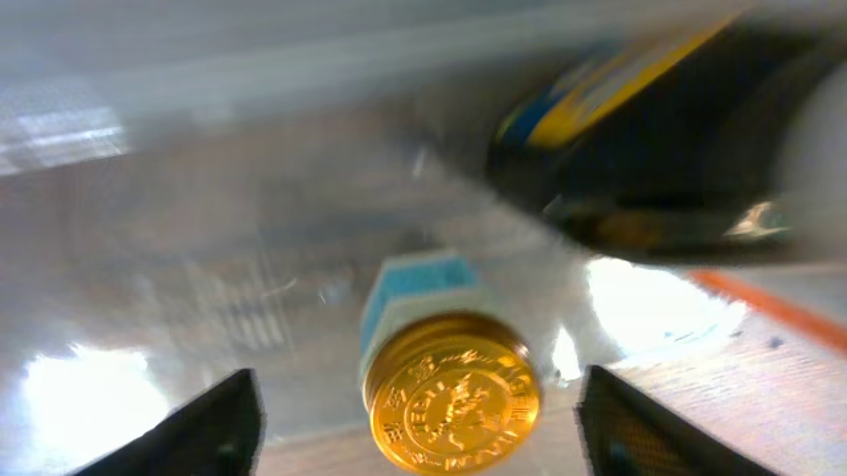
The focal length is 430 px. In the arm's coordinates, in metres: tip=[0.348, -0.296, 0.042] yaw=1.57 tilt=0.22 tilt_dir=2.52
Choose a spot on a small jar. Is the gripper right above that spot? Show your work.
Small jar: at (447, 384)
Where the gripper would land: (420, 391)
Error right in the image ≈ 0.005 m
Error up in the image ≈ 0.004 m
Image right, in the arm's axes = (cos(yaw), sin(yaw)) = (cos(1.57), sin(1.57)) = (0.001, 1.000)
Image up, in the arm's axes = (-sin(yaw), cos(yaw)) = (-1.000, 0.001)
Move = error right × image right + error up × image up = 0.005 × (0.001, 1.000) + 0.004 × (-1.000, 0.001) = (-0.004, 0.005) m
Goal = tip + move = (0.348, -0.296) + (-0.004, 0.005) = (0.344, -0.291) m
Distance to move = √((-0.004)² + 0.005²) = 0.006 m
Lined up (within 0.02 m)? 0.006 < 0.02, so yes
